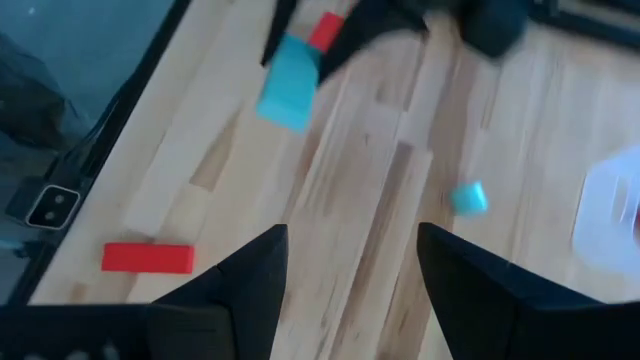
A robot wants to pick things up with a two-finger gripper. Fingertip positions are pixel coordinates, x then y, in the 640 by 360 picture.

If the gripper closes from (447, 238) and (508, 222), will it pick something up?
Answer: No

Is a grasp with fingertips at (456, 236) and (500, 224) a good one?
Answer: No

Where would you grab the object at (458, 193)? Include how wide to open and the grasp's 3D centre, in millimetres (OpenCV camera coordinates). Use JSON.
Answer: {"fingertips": [[445, 206], [489, 195]], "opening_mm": 54, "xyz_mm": [163, 22, 371]}

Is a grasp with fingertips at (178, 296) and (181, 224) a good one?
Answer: Yes

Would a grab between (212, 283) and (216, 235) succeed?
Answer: No

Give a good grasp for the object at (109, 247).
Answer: [[148, 282], [154, 234]]

